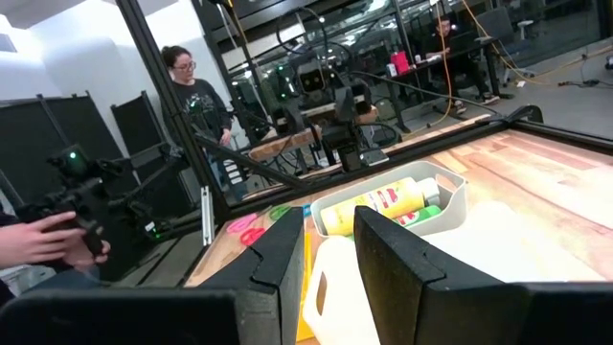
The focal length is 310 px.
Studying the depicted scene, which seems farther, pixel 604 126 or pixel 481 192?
pixel 604 126

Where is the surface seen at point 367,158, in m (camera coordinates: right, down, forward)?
(0.157, -0.037, 0.786)

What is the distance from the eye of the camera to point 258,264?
0.221 ft

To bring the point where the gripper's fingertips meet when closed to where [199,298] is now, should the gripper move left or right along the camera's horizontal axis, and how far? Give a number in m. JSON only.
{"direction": "left", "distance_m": 0.022}

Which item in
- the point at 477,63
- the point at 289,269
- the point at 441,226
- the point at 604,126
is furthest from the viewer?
the point at 477,63

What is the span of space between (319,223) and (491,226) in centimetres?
20.3

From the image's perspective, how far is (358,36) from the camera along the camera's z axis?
11.684 ft

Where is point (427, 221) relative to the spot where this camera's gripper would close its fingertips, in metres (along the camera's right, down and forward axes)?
(0.135, 0.039, 0.259)

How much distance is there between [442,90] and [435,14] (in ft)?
2.787

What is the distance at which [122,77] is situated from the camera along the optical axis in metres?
2.693

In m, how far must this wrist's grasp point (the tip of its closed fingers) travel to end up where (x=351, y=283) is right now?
0.221

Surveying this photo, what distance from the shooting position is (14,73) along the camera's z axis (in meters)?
2.370

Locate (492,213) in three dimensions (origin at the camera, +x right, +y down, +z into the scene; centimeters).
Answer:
(18.8, 4.0, 30.9)

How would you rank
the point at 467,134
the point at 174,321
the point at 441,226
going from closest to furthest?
the point at 174,321, the point at 441,226, the point at 467,134

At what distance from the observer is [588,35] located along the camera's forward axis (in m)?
3.808

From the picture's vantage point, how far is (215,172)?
80.8cm

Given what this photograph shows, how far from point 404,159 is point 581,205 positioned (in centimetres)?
37.7

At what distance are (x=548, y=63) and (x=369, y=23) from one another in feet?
7.582

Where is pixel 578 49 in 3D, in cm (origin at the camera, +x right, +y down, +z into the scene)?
(338.0, -152.9, 382.3)

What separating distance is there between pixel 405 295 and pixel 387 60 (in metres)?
3.881

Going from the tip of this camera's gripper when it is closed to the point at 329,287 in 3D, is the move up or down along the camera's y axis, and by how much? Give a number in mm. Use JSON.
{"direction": "down", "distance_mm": 96}

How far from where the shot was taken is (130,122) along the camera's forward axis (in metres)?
2.334

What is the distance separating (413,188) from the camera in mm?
416

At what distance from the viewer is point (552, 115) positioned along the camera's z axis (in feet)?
8.628

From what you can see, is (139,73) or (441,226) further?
(139,73)

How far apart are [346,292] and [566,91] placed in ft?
12.778

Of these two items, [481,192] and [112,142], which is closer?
[481,192]
